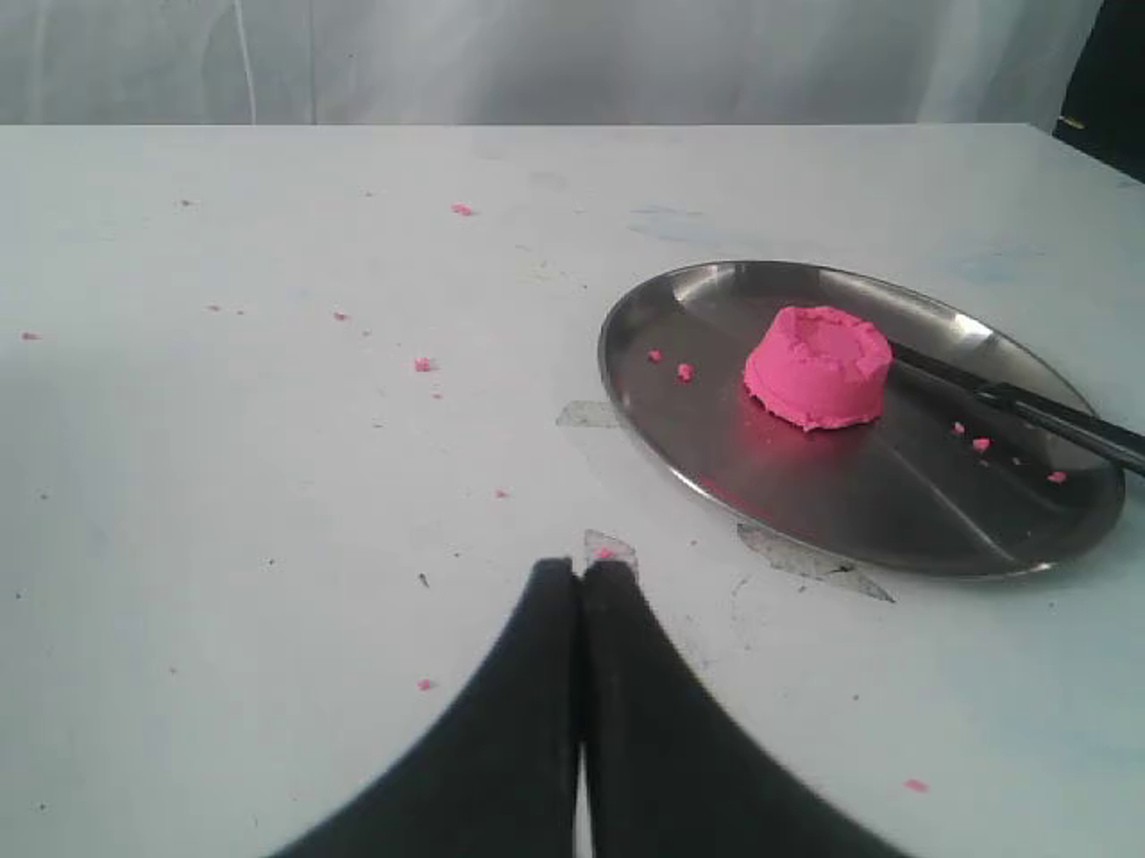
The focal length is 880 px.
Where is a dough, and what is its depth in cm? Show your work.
Location: (818, 367)
Endpoints: (748, 354), (886, 383)
Span in the image = sqrt((886 - 748)**2 + (383 - 354)**2) = 141 px
Actual span ~ 6.9 cm
Depth = focal length * actual span / span in the image = 880 * 6.9 / 141 = 43.1 cm
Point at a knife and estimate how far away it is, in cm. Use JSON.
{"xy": [1047, 417], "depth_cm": 43.5}
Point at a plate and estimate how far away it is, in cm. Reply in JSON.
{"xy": [841, 510], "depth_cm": 39.6}
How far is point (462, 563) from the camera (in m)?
0.341
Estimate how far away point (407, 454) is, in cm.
38.8
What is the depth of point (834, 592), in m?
0.357
